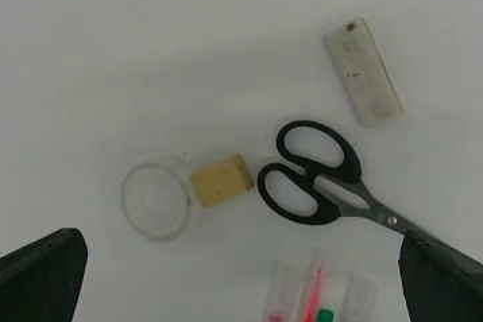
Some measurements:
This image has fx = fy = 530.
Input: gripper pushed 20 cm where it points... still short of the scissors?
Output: No
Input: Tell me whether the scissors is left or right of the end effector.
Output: Right
